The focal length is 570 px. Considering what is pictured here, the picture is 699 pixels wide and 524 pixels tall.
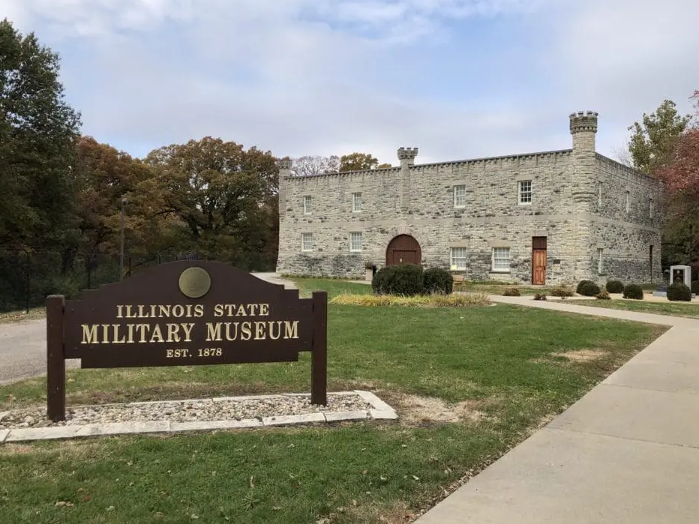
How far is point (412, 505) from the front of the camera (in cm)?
370

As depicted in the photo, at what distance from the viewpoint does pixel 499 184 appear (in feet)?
104

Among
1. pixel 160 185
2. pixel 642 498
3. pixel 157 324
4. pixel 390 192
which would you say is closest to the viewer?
pixel 642 498

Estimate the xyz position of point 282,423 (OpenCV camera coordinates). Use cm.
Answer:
(-62, 150, 528)

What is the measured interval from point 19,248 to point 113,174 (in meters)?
23.6

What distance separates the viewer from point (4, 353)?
9.76m

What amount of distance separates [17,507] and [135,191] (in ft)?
140

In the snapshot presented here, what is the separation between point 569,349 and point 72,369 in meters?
7.97

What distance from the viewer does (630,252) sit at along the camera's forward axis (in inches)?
1354

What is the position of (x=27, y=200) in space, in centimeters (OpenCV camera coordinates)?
(-1213, -232, 2146)

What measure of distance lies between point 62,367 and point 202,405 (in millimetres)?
1394

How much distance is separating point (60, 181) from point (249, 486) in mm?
23038

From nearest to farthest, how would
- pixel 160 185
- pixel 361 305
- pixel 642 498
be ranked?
1. pixel 642 498
2. pixel 361 305
3. pixel 160 185

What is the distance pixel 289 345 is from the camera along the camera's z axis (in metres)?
5.83

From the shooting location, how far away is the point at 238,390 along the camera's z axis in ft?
22.4

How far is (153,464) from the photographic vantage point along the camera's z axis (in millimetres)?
4234

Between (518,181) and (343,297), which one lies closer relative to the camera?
(343,297)

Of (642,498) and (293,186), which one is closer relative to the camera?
(642,498)

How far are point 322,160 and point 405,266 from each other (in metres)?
55.2

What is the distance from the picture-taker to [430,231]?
34.1 meters

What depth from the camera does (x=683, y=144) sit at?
29.0 meters

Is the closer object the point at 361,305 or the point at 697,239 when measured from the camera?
the point at 361,305

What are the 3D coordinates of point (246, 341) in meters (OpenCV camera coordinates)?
(-1.04, 0.80, 5.75)
